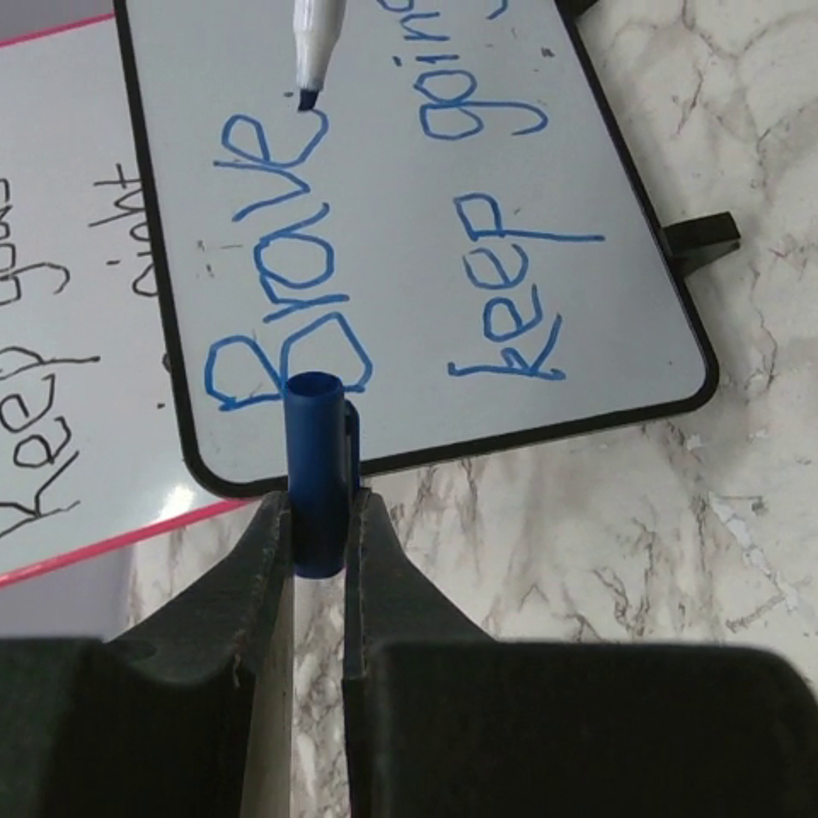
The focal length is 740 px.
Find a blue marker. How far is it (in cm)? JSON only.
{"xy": [322, 426], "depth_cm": 13.1}
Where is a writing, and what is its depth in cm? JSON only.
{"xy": [293, 254], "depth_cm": 28.9}
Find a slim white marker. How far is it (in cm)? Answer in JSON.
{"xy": [312, 46], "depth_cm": 12.0}
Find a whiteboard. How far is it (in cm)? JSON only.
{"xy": [33, 476], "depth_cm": 42.0}
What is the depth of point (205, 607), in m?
0.087
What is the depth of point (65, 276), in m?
0.473
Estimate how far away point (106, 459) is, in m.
0.422
